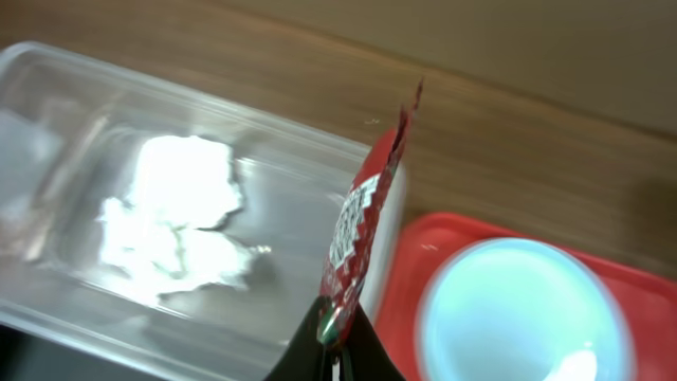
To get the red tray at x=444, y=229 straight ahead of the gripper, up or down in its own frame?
Go down.

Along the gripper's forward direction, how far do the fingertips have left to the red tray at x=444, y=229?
Looks like 216 millimetres.

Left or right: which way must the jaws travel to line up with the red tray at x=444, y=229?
It's right for the red tray at x=444, y=229.

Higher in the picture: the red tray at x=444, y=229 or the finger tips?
In the picture, the red tray at x=444, y=229 appears higher than the finger tips.

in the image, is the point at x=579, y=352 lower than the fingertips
Yes.

